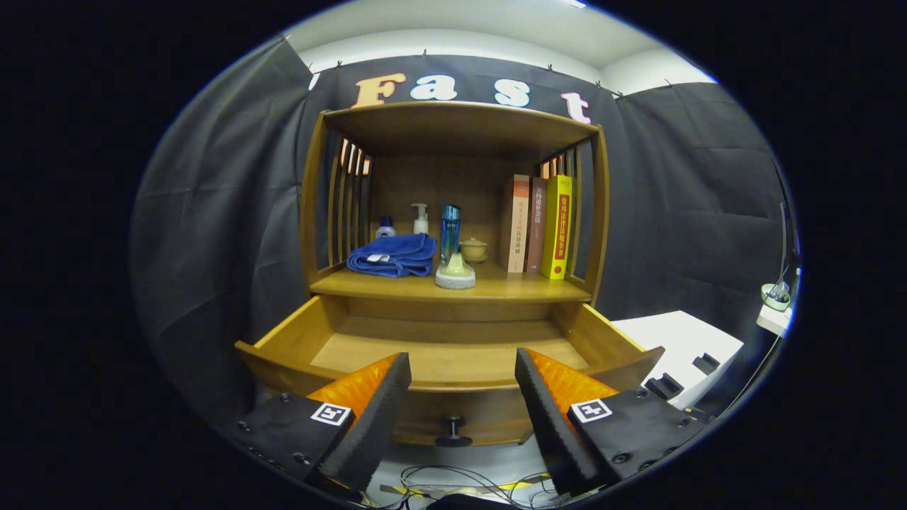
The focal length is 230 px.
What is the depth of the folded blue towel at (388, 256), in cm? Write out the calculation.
Actual size ≈ 19.6 cm
Opposite edges: (347, 260), (434, 253)
Size in the image = √((434 - 347)² + (260 - 253)²) = 87 px
Distance from the camera = focal length · actual size / size in the image = 230 · 19.6 / 87 = 51.8 cm
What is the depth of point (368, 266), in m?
0.475
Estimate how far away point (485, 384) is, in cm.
19.5
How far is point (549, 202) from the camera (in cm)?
52.8
